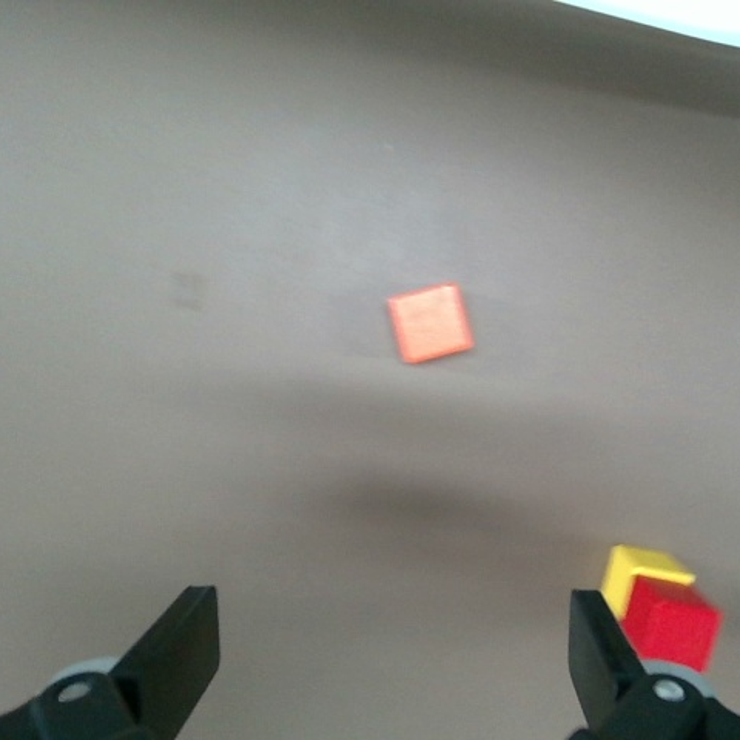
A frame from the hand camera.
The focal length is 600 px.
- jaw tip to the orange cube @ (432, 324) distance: 293 millimetres
